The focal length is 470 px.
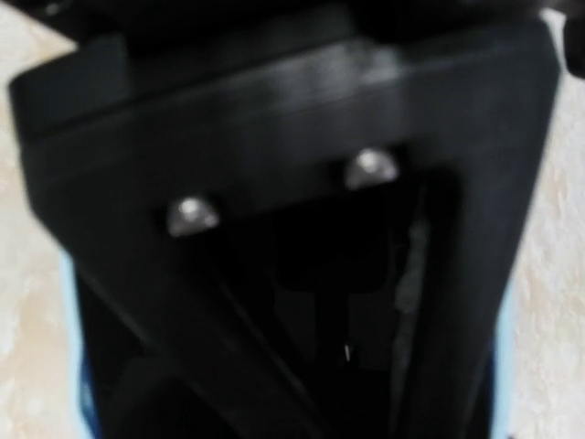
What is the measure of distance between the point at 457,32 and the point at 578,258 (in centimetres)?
36.3

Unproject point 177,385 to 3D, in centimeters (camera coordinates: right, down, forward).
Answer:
(-1.9, 2.8, 7.6)

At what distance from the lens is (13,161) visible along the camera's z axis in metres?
0.17

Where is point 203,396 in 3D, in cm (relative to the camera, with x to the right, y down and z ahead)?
(-1.2, 2.5, 6.4)

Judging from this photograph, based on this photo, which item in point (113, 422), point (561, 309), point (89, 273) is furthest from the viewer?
point (561, 309)

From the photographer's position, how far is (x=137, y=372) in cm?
7.6

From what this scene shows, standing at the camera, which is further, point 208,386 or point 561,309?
point 561,309

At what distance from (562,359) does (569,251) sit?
85 millimetres

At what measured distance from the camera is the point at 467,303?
56 mm

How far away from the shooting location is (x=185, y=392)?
2.99 inches

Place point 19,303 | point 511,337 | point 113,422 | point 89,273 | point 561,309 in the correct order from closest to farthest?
point 89,273
point 113,422
point 19,303
point 511,337
point 561,309

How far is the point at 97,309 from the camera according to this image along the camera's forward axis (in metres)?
0.07

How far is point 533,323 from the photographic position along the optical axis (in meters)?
0.29

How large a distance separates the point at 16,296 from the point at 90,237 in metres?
0.13

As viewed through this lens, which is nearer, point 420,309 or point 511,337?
point 420,309

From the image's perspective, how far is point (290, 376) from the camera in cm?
7.0

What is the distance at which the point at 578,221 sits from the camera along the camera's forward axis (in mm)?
346

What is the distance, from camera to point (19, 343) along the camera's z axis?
155 mm

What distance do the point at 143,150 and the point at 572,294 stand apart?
1.189 ft

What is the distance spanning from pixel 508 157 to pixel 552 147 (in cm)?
36.5

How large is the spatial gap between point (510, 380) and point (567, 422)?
7.6cm

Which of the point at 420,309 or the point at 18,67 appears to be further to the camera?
the point at 18,67

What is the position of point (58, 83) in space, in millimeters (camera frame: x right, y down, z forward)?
(-27, -16, 50)
